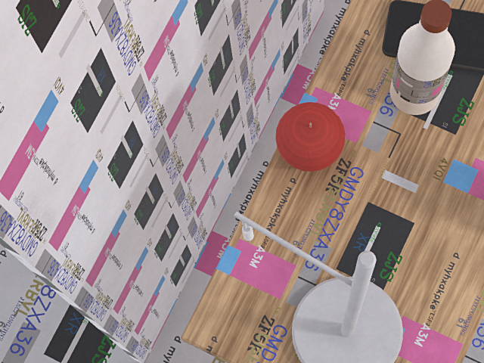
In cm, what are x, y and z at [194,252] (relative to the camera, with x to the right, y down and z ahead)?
(-8.7, 13.1, 211.3)

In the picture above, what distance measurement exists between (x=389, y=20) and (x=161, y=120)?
1.037 ft

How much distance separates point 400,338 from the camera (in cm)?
129.7

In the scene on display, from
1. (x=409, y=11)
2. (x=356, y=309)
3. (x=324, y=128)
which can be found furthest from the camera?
(x=409, y=11)

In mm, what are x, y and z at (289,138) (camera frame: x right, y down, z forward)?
(54, -49, 1311)

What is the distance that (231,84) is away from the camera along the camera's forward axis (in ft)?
5.831

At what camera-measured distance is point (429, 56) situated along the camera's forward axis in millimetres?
1225

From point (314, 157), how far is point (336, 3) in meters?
1.046

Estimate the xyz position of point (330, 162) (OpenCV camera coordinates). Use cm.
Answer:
(10.1, -2.2, 132.5)

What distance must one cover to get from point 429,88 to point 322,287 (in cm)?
25.6

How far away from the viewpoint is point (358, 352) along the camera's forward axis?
4.249 ft

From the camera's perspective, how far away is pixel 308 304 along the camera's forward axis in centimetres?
131.2

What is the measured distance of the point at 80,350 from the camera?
7.007ft

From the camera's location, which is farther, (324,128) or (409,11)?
(409,11)

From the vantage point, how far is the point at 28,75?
0.994 meters

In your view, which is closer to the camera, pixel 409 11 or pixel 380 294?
pixel 380 294

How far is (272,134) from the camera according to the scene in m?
2.230

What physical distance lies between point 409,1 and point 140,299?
0.696 m

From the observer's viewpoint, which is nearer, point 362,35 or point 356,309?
point 356,309

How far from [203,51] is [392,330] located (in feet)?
1.532

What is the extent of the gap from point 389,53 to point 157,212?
0.466 m

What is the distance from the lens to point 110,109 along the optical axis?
4.116 ft

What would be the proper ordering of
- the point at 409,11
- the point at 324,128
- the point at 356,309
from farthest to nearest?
1. the point at 409,11
2. the point at 324,128
3. the point at 356,309
